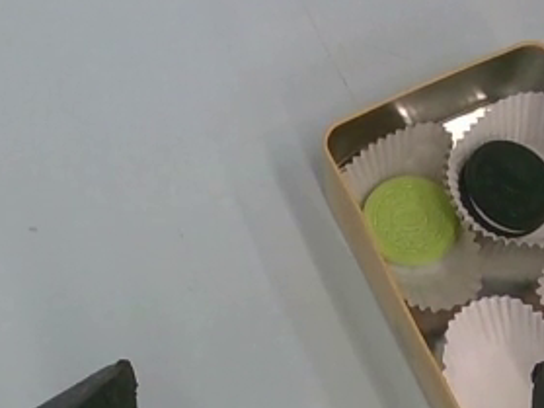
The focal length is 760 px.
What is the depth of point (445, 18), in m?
0.41
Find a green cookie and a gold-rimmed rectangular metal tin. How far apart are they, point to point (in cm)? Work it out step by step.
Green cookie: at (408, 211), depth ≈ 35.8 cm
Gold-rimmed rectangular metal tin: at (521, 69), depth ≈ 35.3 cm
Offset across the image ≈ 8.4 cm
Depth offset = 35.8 − 35.3 = 0.5 cm
Total distance = √(offset across the image² + depth offset²) = √(8.4² + 0.5²) = 8.4 cm
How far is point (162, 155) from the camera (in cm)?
38.4
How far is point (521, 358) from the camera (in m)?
0.34
